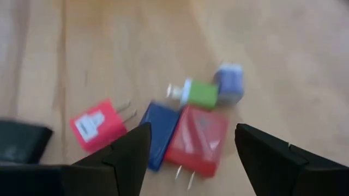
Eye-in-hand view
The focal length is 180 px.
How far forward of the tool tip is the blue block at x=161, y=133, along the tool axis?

4.5 centimetres

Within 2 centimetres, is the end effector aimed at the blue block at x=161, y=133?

no

